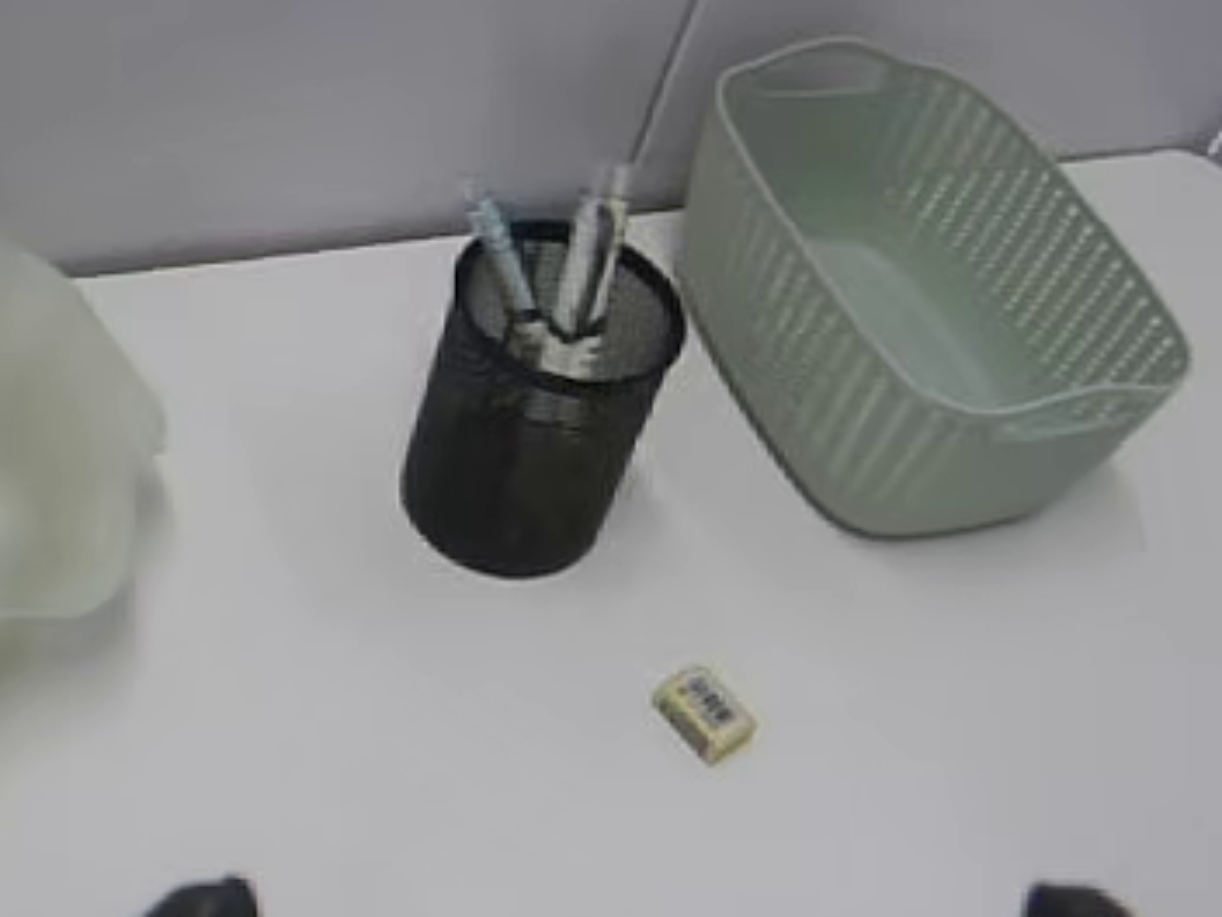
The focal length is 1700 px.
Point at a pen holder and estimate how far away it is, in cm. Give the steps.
Pixel: (515, 456)
Endpoints: (427, 377), (635, 432)
Span in pixels = √((635 - 427)² + (432 - 377)²) = 215 px
Real span ≈ 7.3 cm
Depth = focal length × real span / span in pixels = 1700 × 7.3 / 215 = 57.7 cm
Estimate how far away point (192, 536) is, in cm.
58.9
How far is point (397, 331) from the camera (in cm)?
68.4
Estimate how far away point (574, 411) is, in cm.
55.8
